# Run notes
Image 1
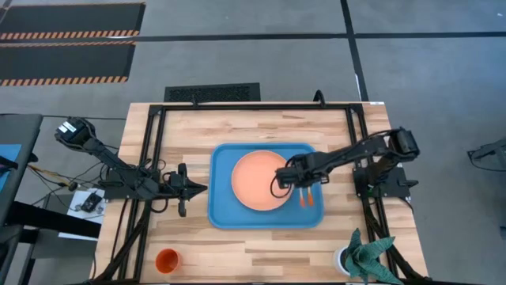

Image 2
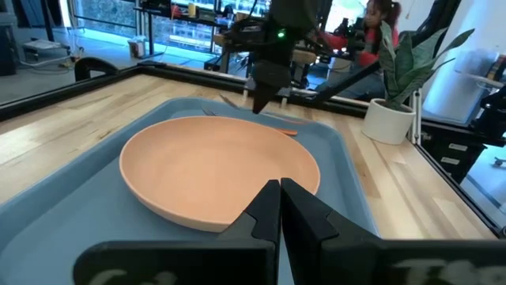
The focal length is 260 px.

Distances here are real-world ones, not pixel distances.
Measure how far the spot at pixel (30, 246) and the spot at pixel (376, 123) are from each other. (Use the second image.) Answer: 57.9 cm
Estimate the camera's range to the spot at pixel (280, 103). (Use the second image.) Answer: 67.8 cm
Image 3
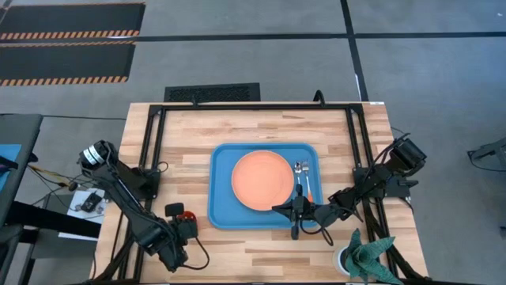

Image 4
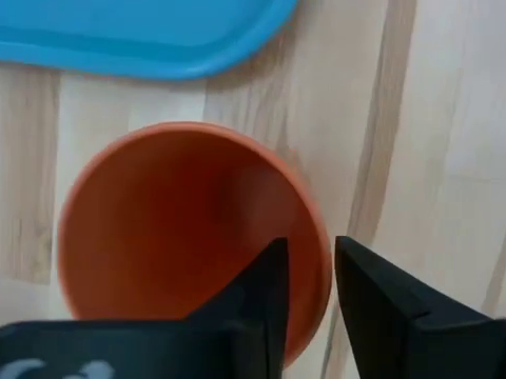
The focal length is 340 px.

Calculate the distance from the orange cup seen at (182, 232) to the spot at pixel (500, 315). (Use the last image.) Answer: 16.8 cm
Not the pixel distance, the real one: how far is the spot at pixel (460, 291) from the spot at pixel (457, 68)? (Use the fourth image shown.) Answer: 11.4 cm
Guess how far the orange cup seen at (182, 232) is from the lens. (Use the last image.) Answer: 15.2 cm
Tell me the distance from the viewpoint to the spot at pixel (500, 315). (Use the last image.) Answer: 16.7 cm
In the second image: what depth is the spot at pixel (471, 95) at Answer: 294.3 cm
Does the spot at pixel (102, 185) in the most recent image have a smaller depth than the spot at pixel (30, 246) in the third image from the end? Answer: yes
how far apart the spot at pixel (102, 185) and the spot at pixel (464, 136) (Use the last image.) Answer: 16.0 cm
